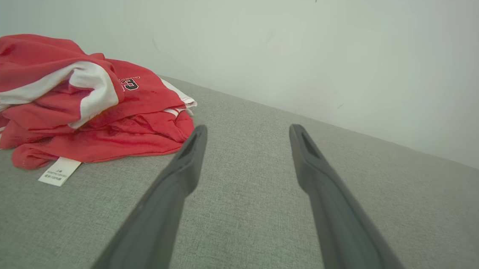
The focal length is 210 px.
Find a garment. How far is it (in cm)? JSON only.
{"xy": [82, 107], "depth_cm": 20.2}
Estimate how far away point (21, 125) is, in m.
0.209
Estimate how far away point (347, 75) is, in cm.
57.7
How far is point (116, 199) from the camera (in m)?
0.206
